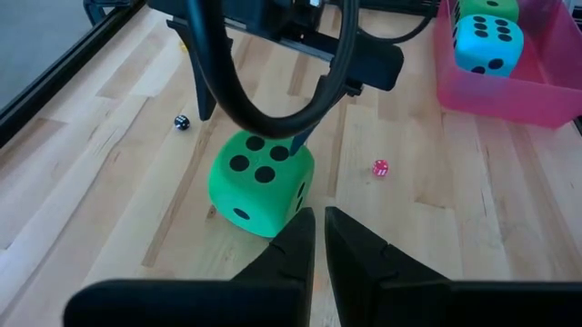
Should someone behind the camera, looking the same way, grab the small red die at [380, 163] with their left or right hand to avoid reaching across their body?
Answer:
right
If you listed the objects in the order a Hebrew reader scans a line, which comes first, the small red die at [380, 163] or the green die at [259, 181]?
Answer:
the small red die
